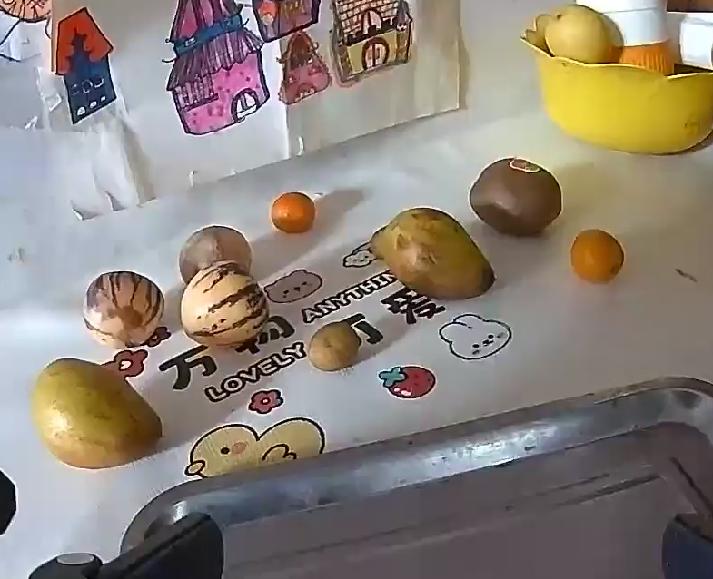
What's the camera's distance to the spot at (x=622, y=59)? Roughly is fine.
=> 533 millimetres
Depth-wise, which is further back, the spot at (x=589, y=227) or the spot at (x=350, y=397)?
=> the spot at (x=589, y=227)
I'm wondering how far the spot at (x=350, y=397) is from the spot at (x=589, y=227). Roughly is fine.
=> 237 millimetres
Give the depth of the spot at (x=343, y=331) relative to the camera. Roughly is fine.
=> 378 millimetres
